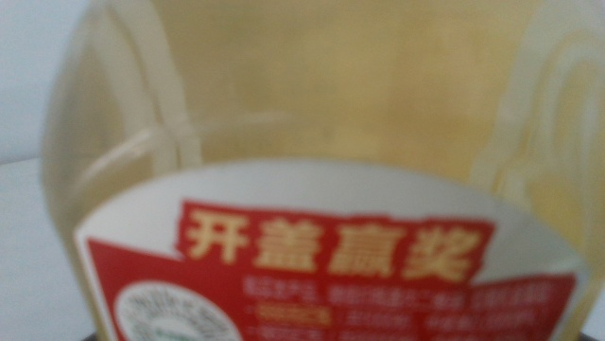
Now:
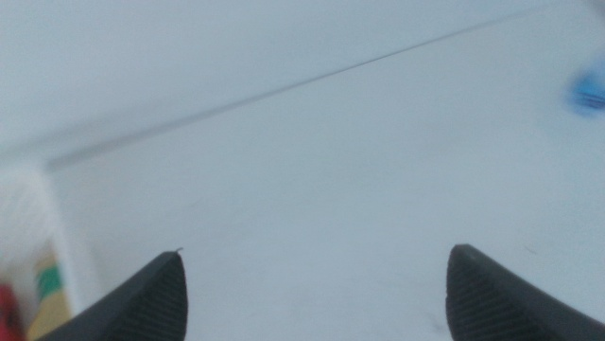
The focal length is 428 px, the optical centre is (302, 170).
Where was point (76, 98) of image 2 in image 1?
out of view
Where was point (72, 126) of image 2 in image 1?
out of view
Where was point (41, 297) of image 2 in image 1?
out of view
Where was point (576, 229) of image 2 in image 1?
out of view
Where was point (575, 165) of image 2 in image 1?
out of view
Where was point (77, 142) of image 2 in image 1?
out of view
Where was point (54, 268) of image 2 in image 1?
out of view
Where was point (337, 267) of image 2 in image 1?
out of view
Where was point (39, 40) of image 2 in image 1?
out of view
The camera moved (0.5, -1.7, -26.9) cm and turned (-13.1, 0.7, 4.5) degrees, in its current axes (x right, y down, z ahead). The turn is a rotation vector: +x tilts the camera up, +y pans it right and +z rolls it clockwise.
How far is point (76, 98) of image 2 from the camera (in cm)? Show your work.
Match in image 1: out of view, so can't triangulate
Depth ≈ 47.2 cm
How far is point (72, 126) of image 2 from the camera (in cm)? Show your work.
Match in image 1: out of view, so can't triangulate
Depth ≈ 50.6 cm
